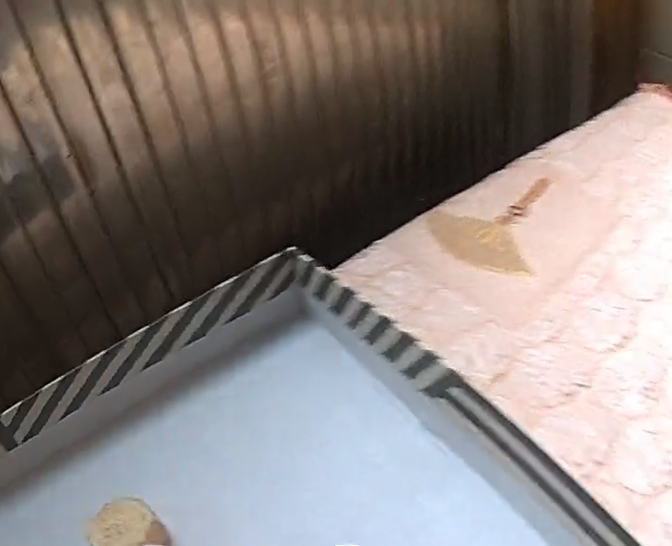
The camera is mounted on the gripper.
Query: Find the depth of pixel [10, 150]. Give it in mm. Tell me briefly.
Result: The distance between the lens and pixel [10, 150] is 276 millimeters.
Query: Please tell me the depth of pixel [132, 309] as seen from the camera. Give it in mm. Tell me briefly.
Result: Looking through the camera, pixel [132, 309] is about 372 millimeters away.
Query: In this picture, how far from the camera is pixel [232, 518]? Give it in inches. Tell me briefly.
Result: The camera is separated from pixel [232, 518] by 7.8 inches.
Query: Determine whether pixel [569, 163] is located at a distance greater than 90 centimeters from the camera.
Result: No
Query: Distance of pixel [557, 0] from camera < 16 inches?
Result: No
